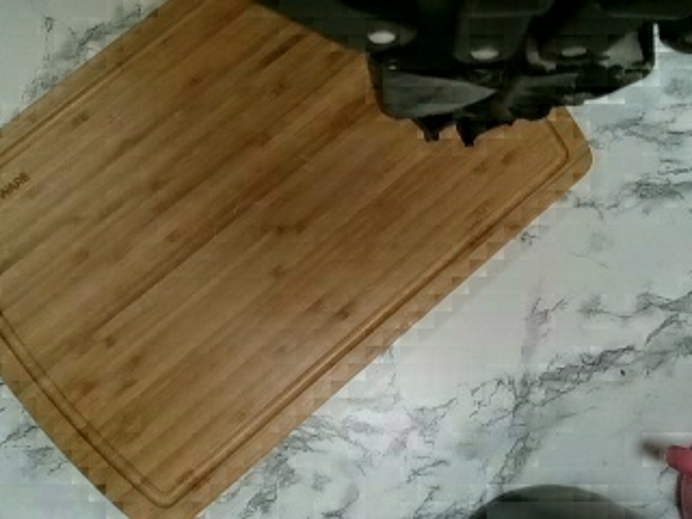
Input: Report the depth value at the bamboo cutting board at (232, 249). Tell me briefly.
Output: 45.8 centimetres.
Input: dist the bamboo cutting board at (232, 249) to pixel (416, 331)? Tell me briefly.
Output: My estimate is 13.9 centimetres.
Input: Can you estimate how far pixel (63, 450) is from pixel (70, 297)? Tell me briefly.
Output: ~10.1 centimetres
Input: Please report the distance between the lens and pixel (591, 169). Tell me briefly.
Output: About 48.9 centimetres from the camera.
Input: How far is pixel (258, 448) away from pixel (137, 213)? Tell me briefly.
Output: Just about 18.1 centimetres.
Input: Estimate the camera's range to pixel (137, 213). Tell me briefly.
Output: Its depth is about 46.1 centimetres.
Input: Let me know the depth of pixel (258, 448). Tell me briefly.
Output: Estimated at 44.1 centimetres.
